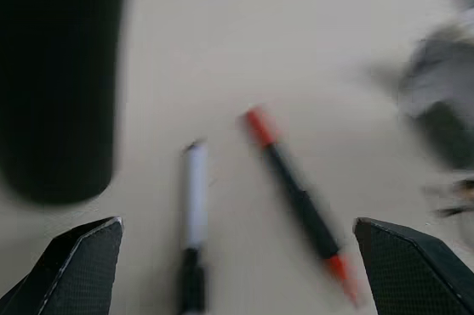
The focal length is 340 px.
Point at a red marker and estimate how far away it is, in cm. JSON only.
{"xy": [322, 239], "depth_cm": 17.4}
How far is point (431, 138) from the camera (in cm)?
25.1
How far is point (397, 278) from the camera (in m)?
0.079
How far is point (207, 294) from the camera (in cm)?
14.8
